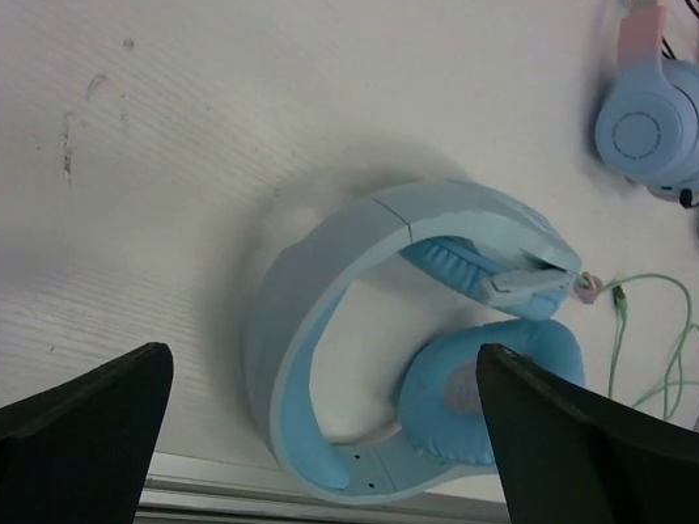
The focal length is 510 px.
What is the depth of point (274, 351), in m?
0.228
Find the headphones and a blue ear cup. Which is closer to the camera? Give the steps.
Headphones: pixel (477, 240), depth ≈ 23.0 cm
Blue ear cup: pixel (450, 434), depth ≈ 29.9 cm
Comparison: 23.0 < 29.9
Answer: headphones
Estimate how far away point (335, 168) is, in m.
0.268
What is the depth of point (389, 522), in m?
0.378
